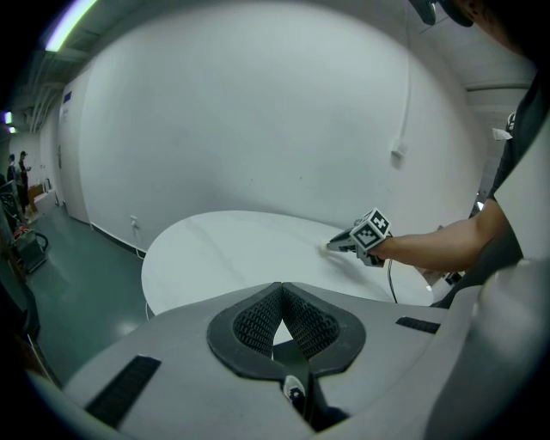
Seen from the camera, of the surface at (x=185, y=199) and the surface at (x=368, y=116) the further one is the surface at (x=185, y=199).
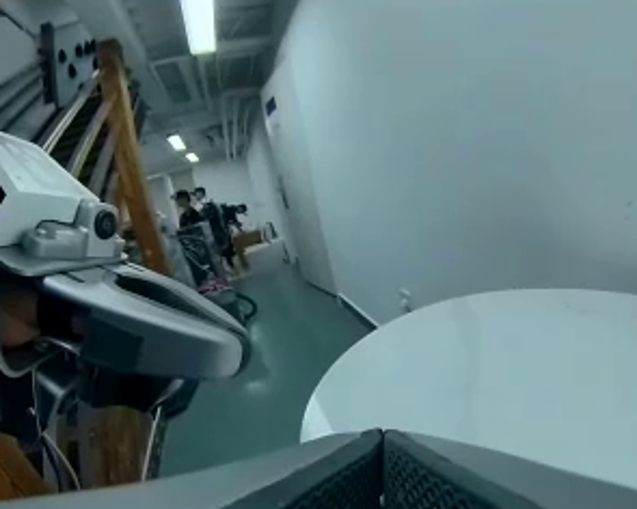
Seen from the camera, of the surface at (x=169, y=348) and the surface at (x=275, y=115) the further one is the surface at (x=275, y=115).
